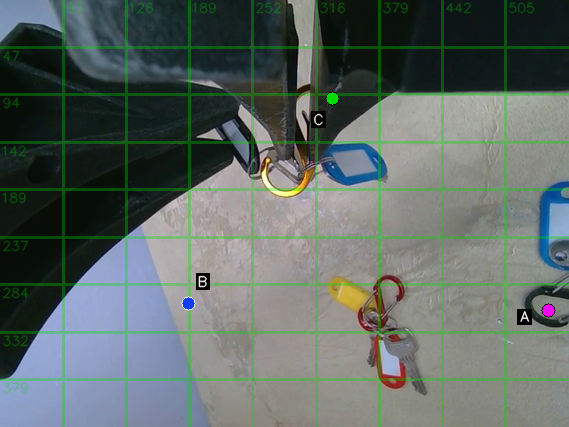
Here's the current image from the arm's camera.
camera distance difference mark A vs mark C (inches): 4.6
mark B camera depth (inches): 19.7
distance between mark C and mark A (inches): 8.0
